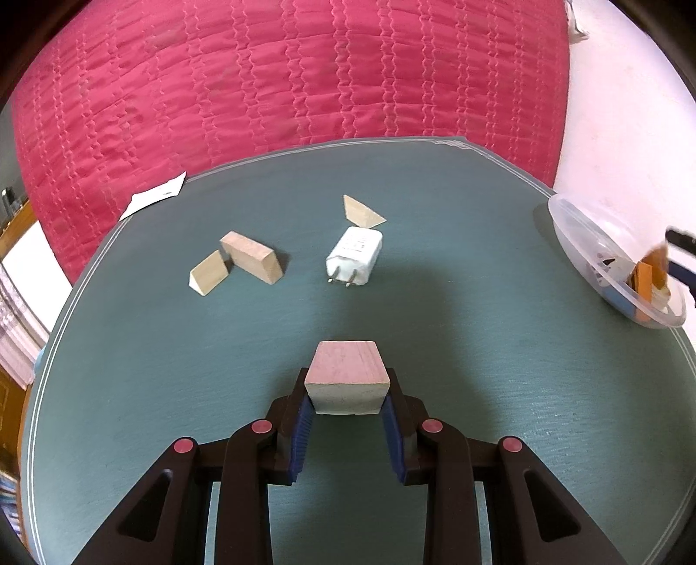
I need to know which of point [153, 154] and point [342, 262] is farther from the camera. point [153, 154]
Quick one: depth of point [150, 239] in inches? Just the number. 11.1
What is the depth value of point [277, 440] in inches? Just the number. 2.9
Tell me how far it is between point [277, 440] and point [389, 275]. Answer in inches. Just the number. 5.9
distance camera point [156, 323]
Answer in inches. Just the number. 7.2
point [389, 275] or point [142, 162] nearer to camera point [389, 275]
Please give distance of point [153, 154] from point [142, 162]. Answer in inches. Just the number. 1.4
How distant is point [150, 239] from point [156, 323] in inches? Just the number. 7.2
